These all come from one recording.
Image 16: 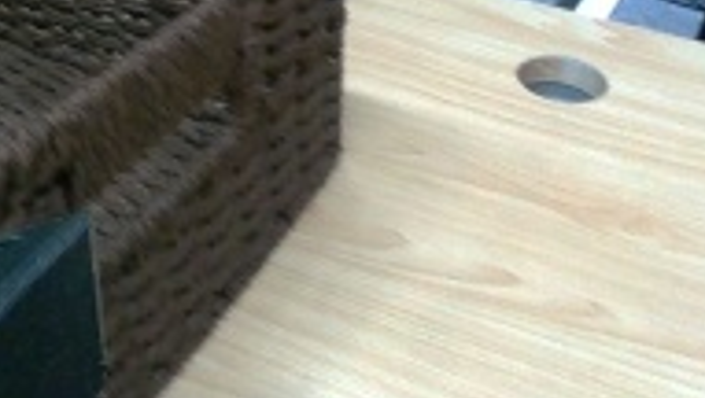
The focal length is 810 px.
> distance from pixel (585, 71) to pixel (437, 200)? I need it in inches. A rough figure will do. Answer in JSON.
{"estimate_in": 6}
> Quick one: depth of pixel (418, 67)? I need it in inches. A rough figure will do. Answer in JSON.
{"estimate_in": 18}
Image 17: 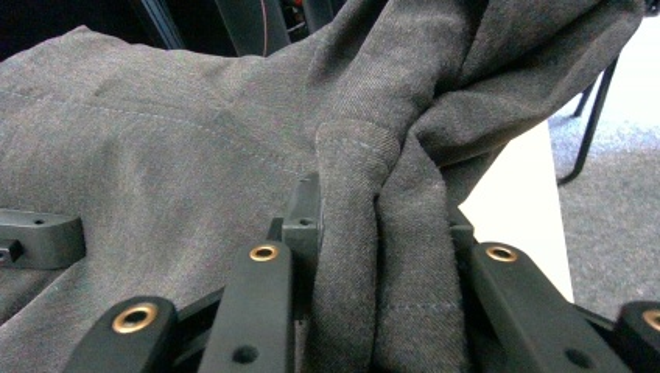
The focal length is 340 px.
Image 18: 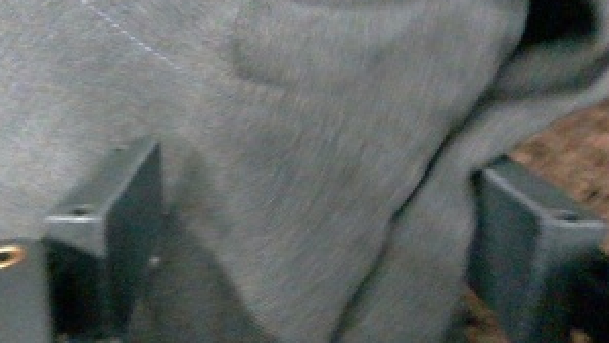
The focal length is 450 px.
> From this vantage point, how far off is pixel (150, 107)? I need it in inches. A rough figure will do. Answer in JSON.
{"estimate_in": 4}
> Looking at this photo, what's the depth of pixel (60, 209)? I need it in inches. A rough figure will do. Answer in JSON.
{"estimate_in": 3}
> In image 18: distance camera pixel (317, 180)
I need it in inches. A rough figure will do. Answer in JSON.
{"estimate_in": 4}
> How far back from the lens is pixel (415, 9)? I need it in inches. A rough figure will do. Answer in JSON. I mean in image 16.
{"estimate_in": 20}
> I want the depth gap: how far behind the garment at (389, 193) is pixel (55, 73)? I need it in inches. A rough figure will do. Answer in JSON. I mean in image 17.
{"estimate_in": 2}
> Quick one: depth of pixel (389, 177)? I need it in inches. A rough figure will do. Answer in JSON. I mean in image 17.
{"estimate_in": 3}
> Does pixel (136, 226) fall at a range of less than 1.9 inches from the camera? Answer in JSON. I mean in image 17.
{"estimate": false}
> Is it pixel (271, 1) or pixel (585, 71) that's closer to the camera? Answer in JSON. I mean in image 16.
{"estimate": "pixel (271, 1)"}
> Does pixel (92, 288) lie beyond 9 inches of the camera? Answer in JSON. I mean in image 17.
{"estimate": false}
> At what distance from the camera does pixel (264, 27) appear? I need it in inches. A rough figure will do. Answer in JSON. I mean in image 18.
{"estimate_in": 4}
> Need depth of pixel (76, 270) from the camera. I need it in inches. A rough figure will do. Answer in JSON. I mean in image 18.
{"estimate_in": 3}
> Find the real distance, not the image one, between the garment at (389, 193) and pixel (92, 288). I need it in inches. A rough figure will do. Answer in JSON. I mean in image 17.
{"estimate_in": 4}
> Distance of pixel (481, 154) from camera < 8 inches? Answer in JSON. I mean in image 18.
{"estimate": true}
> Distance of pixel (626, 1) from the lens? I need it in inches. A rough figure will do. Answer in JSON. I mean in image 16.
{"estimate_in": 76}
